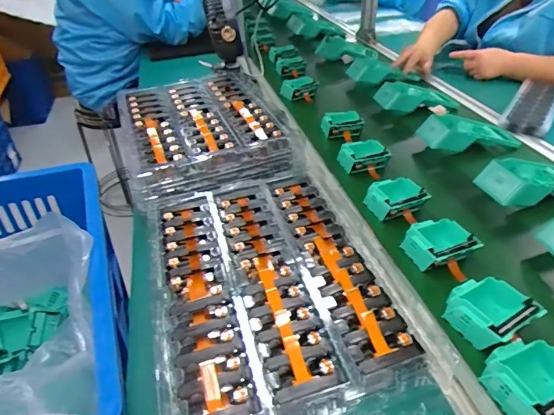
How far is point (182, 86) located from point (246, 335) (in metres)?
0.634

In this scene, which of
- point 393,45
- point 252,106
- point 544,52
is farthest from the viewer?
point 393,45

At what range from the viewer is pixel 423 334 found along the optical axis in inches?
16.04

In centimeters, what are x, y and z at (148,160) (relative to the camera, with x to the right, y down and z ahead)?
(-20.4, -7.4, 66.3)

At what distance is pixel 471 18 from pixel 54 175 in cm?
124.9

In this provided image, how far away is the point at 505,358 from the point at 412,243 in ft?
0.606

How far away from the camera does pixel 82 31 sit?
1331mm

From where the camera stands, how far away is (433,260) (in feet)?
1.683

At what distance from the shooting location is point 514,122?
85.0 cm

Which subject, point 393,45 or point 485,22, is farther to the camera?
point 393,45

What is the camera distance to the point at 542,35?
105.8 cm

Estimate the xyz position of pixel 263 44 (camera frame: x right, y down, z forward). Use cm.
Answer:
(-4.5, -54.6, 137.9)

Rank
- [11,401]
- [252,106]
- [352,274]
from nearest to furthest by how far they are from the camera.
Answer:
[11,401]
[352,274]
[252,106]

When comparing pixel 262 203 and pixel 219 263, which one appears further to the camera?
pixel 262 203

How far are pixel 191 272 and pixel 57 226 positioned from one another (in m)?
0.176

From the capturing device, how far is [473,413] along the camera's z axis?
372mm

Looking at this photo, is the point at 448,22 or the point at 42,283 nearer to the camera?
the point at 42,283

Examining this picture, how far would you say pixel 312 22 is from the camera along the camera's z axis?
4.984 feet

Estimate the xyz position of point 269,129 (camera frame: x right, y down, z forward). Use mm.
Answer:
(-13, -136, 718)

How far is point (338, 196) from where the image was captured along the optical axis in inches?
24.58

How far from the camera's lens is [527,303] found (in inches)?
17.44

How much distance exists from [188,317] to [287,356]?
12.1 centimetres

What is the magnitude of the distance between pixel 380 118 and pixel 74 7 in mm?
1082
